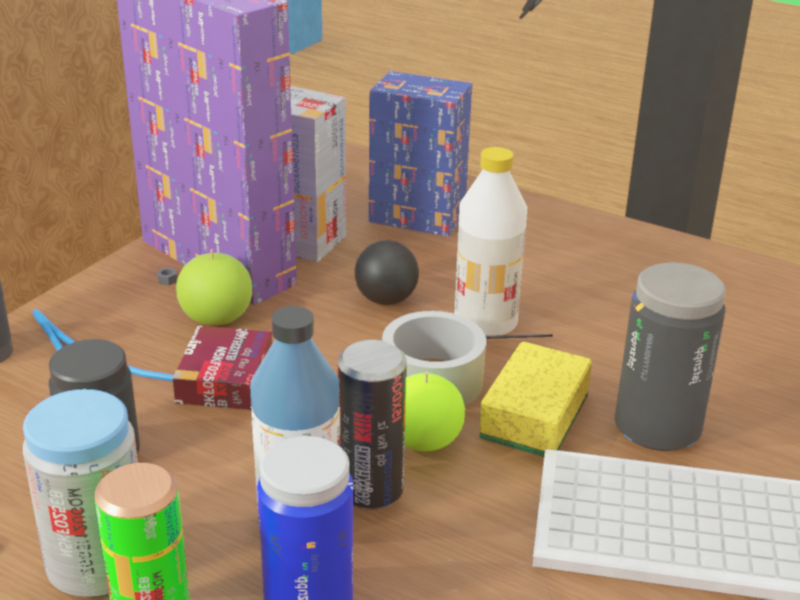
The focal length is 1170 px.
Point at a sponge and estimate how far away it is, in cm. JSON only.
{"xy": [535, 399], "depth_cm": 100.5}
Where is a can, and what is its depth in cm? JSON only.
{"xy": [373, 420], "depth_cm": 88.9}
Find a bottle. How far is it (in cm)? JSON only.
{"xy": [491, 246], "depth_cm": 110.9}
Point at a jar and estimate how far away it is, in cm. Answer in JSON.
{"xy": [69, 479], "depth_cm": 79.0}
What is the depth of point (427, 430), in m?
0.970
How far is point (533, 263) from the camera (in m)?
1.289
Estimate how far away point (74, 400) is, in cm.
82.6
